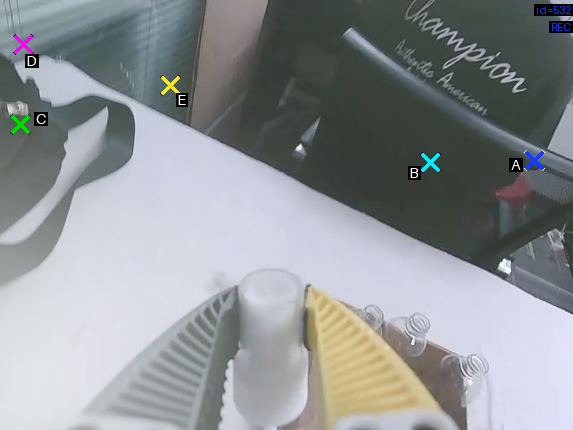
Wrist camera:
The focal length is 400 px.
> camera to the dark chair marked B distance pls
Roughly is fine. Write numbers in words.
Six hundred sixty-two millimetres.
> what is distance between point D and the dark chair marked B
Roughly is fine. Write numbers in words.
Seven hundred one millimetres.
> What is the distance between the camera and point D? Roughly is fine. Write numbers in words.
Six hundred seventy millimetres.
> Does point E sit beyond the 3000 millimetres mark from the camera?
No.
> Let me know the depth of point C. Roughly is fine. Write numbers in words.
Four hundred twenty-seven millimetres.
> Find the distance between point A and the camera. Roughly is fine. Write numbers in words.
Five hundred fifty-three millimetres.
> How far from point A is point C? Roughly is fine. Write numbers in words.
Six hundred thirty-three millimetres.
